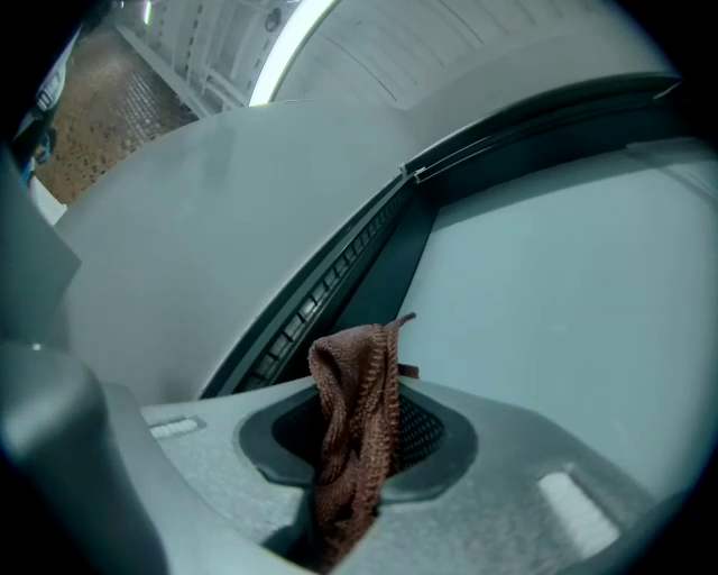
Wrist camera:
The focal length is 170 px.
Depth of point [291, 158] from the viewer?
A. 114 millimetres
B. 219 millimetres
B
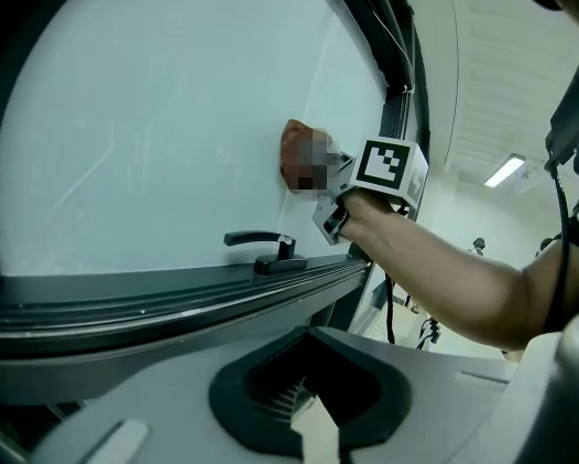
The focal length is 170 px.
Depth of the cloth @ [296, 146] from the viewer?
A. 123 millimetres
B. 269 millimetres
B
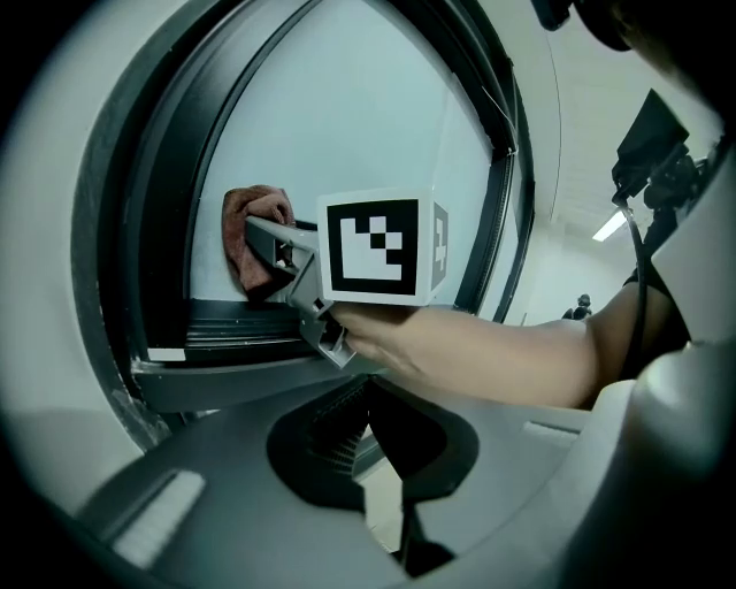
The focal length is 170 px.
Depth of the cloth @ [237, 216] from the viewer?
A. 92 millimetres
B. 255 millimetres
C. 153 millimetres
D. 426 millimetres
C
